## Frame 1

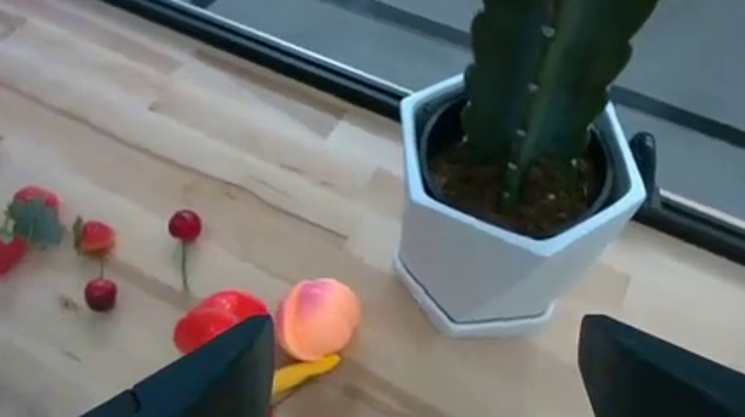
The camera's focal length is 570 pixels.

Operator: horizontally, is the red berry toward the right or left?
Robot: left
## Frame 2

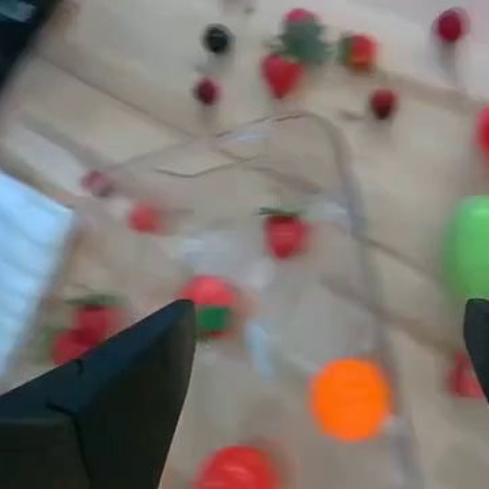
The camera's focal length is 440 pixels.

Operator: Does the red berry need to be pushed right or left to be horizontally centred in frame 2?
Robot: left
